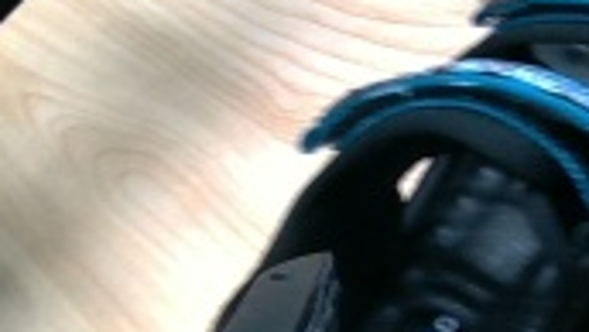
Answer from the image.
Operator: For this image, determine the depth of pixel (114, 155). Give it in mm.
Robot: 320 mm
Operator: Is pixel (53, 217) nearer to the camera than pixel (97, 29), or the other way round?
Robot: Pixel (53, 217)
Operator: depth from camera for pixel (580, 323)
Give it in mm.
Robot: 129 mm
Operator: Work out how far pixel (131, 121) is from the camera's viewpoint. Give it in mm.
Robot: 327 mm
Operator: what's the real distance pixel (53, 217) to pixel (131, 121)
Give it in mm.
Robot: 49 mm
